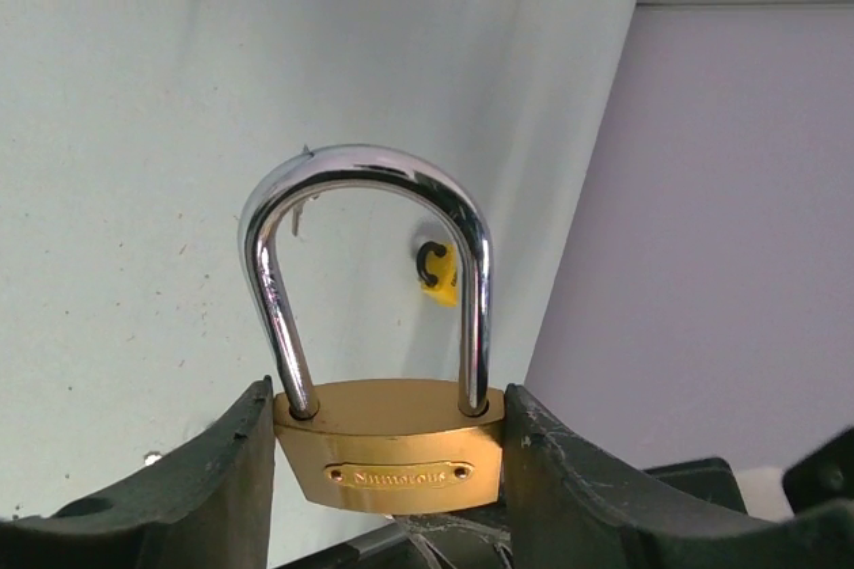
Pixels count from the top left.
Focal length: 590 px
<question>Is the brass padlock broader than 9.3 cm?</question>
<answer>Nope.</answer>
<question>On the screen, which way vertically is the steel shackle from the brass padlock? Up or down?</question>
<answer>Up.</answer>
